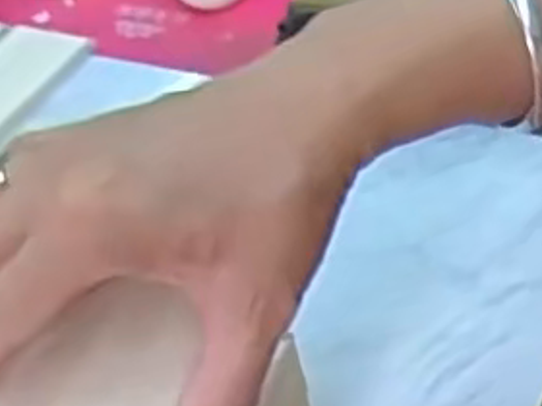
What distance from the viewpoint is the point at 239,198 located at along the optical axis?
33.9 cm

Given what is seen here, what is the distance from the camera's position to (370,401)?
48.9 cm

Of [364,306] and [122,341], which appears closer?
[122,341]

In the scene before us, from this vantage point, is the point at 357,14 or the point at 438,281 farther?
the point at 438,281

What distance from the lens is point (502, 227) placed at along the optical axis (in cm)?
56.1

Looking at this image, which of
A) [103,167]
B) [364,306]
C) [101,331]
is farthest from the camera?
[364,306]

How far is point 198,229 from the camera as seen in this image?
0.337m

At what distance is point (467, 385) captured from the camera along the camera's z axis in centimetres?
48.7

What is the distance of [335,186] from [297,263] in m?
0.026

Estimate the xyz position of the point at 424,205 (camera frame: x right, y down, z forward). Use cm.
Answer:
(7.8, 0.2, 57.3)

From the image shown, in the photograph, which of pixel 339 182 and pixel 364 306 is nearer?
pixel 339 182

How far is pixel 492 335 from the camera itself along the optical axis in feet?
1.659

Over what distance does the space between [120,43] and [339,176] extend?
465 mm

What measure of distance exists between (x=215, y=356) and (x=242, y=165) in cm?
5.9

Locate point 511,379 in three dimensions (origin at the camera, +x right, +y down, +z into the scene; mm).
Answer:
(104, 77, 485)

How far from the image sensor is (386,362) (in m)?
0.503

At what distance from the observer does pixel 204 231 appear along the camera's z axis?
0.337 meters

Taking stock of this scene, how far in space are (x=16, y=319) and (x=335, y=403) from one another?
0.605 ft

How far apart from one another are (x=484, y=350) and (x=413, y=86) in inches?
7.53

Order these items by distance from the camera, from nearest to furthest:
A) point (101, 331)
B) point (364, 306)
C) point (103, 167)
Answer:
point (103, 167) → point (101, 331) → point (364, 306)

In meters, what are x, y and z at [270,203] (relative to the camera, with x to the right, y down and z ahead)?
(0.000, 0.000, 0.339)

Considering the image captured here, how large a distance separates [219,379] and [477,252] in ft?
0.772

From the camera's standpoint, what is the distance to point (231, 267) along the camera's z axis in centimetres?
33.9
